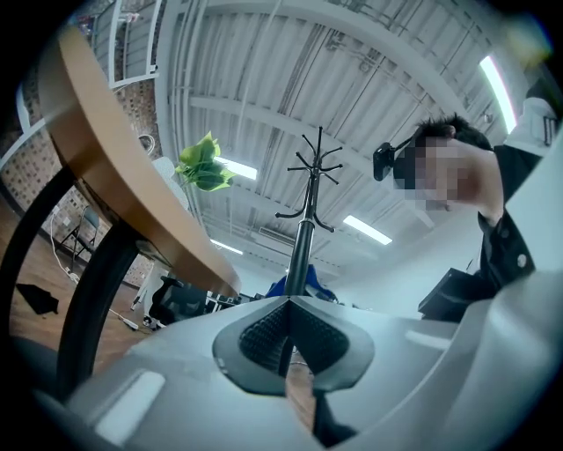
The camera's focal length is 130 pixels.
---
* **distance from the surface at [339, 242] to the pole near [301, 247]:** 3.10 meters
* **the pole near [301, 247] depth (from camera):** 0.35 meters
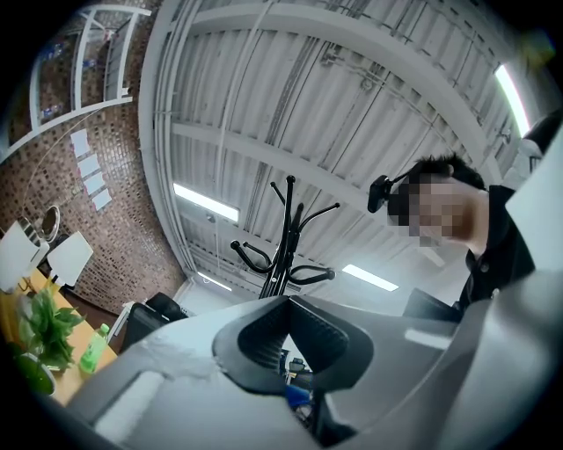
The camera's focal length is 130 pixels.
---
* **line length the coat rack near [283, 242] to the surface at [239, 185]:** 2.01 meters
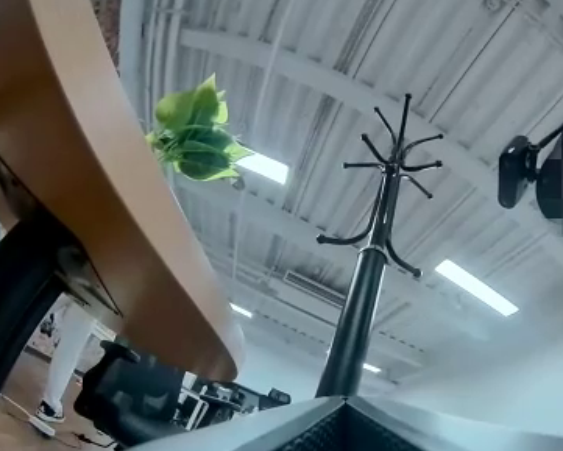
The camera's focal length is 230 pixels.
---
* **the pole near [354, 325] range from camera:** 0.27 meters
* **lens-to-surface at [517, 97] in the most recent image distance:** 1.27 meters
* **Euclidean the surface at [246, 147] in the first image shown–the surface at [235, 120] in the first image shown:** 0.51 meters
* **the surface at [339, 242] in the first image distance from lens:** 3.19 meters
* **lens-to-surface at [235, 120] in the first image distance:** 1.79 meters
